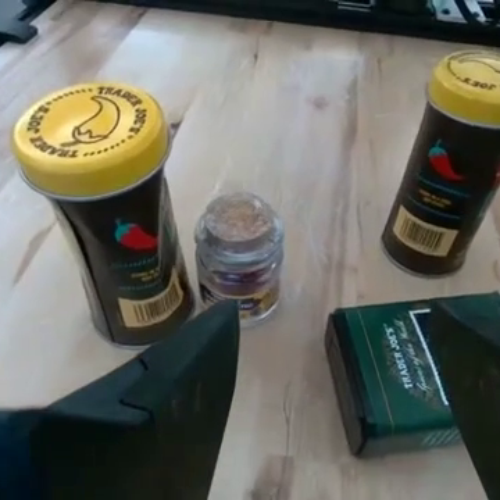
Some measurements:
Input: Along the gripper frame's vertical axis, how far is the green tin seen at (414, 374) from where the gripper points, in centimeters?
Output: 5 cm down
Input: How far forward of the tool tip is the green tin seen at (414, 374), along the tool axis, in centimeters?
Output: 5 cm
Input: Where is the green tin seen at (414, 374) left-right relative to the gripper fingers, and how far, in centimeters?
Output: 4 cm right
